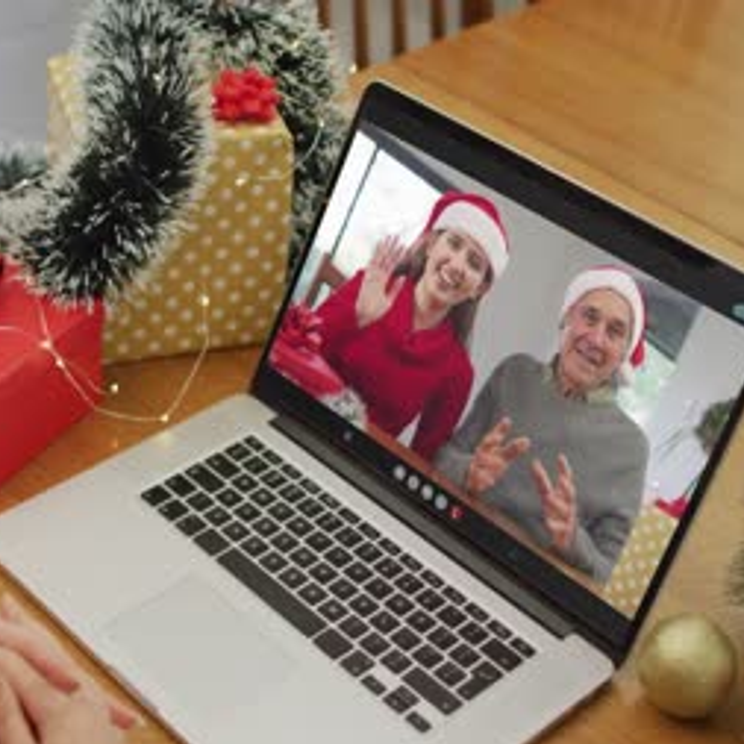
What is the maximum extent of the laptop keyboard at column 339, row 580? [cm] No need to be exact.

roughly 26cm

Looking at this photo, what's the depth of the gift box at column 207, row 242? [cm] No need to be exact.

roughly 179cm

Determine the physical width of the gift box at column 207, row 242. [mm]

roughly 157mm

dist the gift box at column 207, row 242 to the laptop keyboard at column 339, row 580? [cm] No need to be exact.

roughly 31cm

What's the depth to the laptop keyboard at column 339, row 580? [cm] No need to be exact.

roughly 162cm

